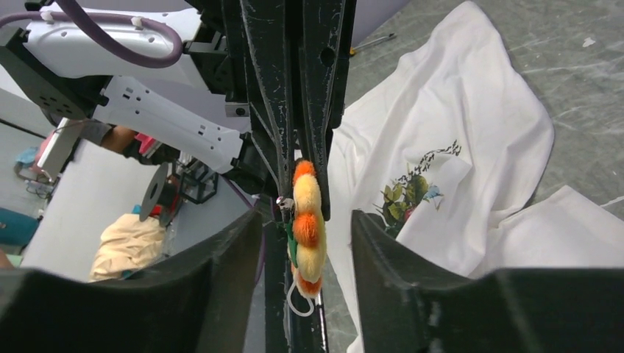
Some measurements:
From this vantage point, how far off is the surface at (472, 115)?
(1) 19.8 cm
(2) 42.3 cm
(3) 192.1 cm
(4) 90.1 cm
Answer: (2) 42.3 cm
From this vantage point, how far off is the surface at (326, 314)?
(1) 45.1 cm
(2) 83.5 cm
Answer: (1) 45.1 cm
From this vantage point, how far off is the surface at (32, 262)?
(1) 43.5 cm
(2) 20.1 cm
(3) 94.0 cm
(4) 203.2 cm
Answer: (4) 203.2 cm
